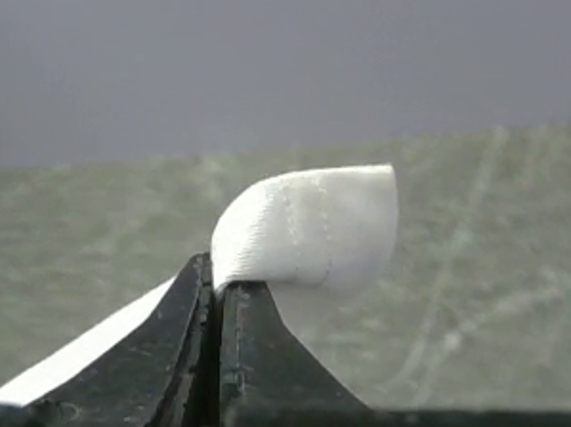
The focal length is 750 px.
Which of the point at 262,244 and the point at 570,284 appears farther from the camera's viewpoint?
the point at 570,284

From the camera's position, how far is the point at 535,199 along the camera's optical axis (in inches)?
29.86

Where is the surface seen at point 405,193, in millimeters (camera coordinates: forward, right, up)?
(812, 128, 22)

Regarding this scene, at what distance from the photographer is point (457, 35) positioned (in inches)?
29.90

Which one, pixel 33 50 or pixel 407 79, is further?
pixel 33 50

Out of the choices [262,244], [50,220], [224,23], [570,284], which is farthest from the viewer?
[50,220]

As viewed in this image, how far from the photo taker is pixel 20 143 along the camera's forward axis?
1.05 meters

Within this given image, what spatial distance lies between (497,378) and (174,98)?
0.50m

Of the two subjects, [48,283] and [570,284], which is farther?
[48,283]

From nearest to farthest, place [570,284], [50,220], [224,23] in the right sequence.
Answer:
[570,284], [224,23], [50,220]

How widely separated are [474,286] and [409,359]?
95 mm

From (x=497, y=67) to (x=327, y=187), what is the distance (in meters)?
0.69

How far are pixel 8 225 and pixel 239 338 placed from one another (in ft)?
3.12

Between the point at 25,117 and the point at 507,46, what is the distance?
0.62 metres

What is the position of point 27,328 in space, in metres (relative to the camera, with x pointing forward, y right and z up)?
(0.848, -0.295, -0.132)

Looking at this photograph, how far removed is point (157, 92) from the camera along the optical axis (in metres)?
0.91

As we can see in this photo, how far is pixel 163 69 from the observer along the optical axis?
2.879ft

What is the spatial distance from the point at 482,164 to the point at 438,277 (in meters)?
0.15

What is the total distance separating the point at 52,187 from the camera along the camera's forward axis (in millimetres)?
1004

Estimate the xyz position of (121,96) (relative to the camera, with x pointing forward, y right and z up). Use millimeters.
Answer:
(929, -207, 147)

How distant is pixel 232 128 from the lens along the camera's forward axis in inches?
36.66

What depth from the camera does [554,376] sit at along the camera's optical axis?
637 mm

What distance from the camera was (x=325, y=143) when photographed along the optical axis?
2.949ft
